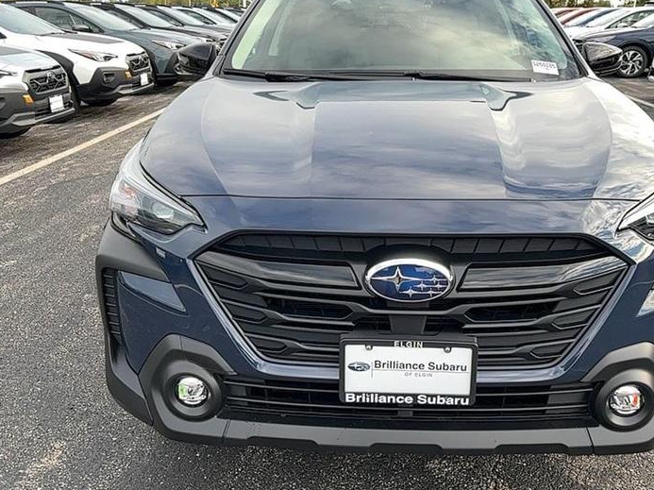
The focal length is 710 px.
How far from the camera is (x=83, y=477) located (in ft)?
7.67

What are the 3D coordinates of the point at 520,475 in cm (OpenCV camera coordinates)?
(62, 74, 229)

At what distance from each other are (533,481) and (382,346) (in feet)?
2.83

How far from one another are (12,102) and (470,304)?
6.18m

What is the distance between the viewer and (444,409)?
183 centimetres

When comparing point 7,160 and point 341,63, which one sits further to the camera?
point 7,160

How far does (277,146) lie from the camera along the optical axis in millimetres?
2111

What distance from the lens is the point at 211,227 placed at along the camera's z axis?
6.00 ft

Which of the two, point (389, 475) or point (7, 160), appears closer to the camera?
point (389, 475)

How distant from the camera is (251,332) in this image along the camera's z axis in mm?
1845

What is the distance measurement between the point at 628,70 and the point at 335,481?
43.2ft

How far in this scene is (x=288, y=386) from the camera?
6.05 ft

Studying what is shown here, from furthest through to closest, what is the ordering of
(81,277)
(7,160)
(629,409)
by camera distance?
(7,160) → (81,277) → (629,409)

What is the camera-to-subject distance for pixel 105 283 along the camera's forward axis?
79.6 inches

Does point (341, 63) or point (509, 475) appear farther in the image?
point (341, 63)

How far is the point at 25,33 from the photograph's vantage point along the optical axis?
30.5 ft

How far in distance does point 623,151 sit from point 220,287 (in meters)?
1.23

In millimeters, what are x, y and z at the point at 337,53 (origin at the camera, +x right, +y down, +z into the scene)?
(45, -829, 3036)

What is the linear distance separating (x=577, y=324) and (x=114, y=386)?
129 centimetres

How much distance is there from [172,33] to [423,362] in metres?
12.4

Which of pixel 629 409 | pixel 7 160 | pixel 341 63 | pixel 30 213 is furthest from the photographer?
pixel 7 160

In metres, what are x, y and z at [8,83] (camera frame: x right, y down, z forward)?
(-3.01, -1.53, 6.74)

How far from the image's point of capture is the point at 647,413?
6.04 ft
